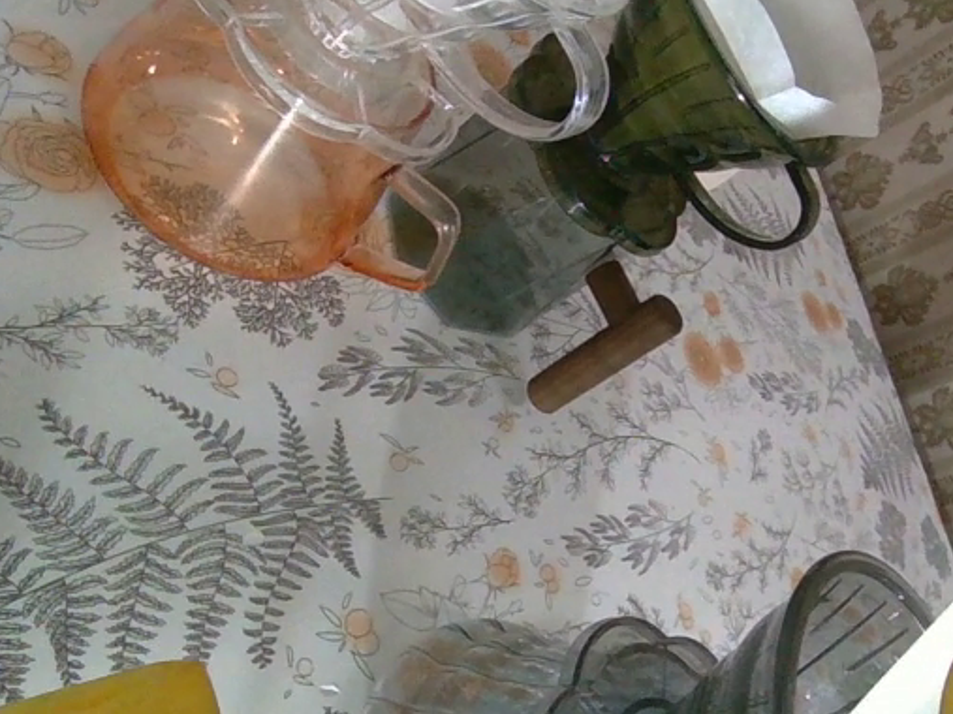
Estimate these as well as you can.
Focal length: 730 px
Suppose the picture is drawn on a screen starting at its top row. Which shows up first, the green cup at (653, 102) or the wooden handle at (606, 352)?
The green cup.

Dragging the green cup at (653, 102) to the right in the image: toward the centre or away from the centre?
Away from the centre.

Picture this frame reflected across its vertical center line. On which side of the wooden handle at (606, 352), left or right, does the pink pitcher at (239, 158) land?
Right.

